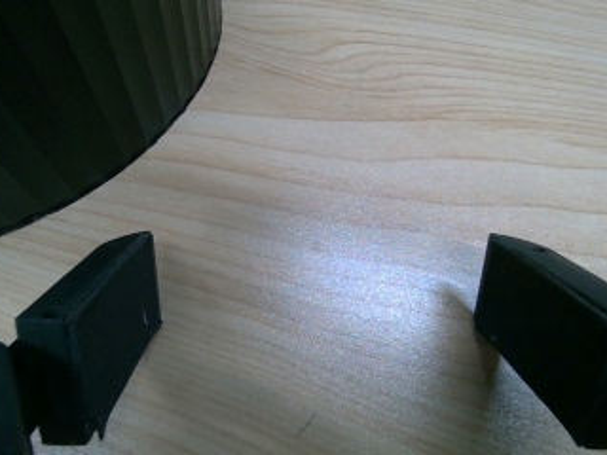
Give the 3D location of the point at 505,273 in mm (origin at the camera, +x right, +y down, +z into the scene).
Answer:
(39, 9, 82)

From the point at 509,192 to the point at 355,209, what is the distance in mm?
46

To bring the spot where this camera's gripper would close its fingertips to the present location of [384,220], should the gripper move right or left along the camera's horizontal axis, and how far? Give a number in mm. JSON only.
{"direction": "right", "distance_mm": 20}

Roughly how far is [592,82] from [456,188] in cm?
7.3

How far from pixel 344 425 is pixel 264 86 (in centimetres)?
10.6

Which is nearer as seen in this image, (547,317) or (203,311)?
(547,317)

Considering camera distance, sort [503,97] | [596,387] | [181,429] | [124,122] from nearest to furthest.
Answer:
[596,387] < [181,429] < [124,122] < [503,97]

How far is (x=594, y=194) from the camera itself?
0.125m

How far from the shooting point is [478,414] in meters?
0.093

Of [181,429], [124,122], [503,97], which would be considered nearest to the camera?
[181,429]

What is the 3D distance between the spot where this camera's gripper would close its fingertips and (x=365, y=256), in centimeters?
1.4

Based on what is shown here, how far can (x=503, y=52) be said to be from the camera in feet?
0.504

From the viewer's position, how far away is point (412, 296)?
0.347ft

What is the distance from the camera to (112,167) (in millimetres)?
116

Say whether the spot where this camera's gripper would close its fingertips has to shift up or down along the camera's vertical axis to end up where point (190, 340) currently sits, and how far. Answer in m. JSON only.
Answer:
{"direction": "down", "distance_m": 0.018}

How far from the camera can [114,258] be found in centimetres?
7.3

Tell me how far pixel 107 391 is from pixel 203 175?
6.8cm

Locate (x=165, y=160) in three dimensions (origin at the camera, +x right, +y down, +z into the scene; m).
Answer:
(-0.041, -0.020, 0.122)

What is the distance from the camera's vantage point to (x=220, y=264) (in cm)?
10.7

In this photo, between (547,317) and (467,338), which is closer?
(547,317)

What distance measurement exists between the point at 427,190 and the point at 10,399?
108 millimetres

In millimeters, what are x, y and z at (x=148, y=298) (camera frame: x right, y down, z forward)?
(-32, 15, 82)

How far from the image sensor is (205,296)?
0.102 meters

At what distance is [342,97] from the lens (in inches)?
5.43

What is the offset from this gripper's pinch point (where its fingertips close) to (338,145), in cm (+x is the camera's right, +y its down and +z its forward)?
(0.8, -3.4, 1.5)

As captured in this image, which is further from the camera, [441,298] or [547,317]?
[441,298]

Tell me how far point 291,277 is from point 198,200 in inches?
1.38
